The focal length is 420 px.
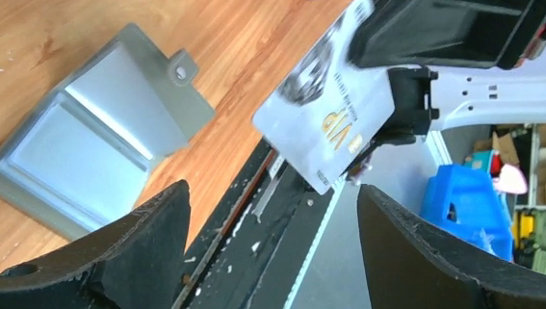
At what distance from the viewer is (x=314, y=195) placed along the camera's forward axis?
1.785 ft

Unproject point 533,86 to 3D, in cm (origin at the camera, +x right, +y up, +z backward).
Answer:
(28.1, 7.4, -44.1)

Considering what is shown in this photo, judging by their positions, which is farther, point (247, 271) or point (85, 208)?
point (247, 271)

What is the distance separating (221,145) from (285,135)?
30.3cm

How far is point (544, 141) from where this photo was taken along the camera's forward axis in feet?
14.148

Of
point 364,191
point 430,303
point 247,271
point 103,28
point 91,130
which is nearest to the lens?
point 430,303

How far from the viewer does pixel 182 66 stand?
1.020ft

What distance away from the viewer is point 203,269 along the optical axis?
0.409 m

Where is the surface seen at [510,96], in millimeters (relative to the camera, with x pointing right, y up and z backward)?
(261, 63, -449)

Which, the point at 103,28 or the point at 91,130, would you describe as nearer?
the point at 91,130

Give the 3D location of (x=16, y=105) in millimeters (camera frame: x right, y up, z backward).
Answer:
(-179, 34, -289)

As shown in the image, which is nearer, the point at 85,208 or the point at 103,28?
the point at 85,208

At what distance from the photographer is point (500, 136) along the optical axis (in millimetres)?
4245

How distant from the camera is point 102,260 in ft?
0.260

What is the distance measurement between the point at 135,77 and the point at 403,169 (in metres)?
0.588

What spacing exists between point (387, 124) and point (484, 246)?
0.398 m

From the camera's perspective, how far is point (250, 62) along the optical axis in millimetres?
478

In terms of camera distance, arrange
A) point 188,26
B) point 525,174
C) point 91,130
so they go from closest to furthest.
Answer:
point 91,130 → point 188,26 → point 525,174

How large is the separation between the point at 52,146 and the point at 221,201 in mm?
181

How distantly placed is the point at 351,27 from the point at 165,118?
222 millimetres

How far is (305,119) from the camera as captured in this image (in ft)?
0.459

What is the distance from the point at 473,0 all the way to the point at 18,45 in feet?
0.955

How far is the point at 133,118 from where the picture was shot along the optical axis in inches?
12.86
